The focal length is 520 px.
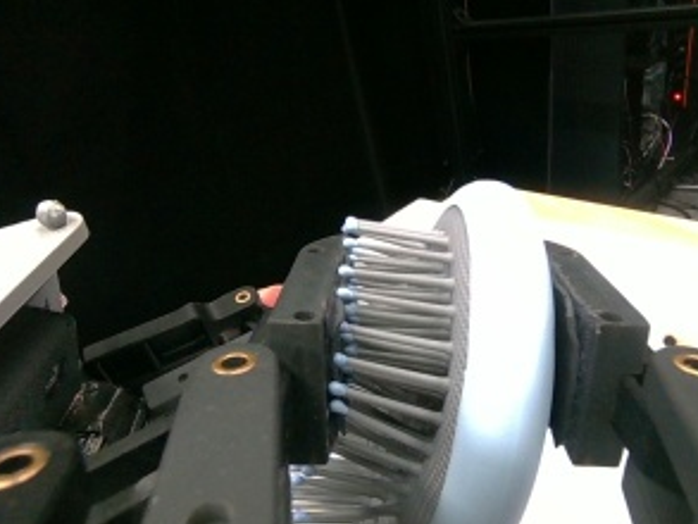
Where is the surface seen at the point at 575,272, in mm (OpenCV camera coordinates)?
(40, 2, 89)

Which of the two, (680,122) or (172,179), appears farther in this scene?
(680,122)

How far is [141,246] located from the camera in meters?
1.134

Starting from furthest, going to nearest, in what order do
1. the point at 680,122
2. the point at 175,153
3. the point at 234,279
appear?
the point at 680,122, the point at 234,279, the point at 175,153

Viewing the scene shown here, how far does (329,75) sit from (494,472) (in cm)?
135.1

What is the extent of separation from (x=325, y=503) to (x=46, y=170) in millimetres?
1085

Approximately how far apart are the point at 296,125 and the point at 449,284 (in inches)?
49.71

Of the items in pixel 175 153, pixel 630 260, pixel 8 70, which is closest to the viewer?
pixel 630 260

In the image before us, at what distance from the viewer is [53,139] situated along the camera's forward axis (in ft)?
3.265

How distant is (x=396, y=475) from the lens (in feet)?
0.286

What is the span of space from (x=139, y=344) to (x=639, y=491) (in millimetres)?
133

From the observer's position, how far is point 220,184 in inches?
47.47

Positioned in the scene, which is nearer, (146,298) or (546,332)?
(546,332)

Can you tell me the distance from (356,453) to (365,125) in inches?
55.69

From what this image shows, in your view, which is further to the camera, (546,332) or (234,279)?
(234,279)

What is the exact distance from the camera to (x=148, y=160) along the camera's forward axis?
1.100 metres

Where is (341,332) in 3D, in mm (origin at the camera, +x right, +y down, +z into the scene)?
(-1, 12, 91)

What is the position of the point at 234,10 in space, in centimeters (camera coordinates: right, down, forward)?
(-24.0, -53.4, 112.4)

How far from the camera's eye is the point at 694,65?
165.1 centimetres

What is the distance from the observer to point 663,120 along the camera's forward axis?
168.0cm

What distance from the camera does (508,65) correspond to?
1.354 meters

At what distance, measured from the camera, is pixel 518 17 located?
1226 millimetres

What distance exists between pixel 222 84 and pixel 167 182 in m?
0.244
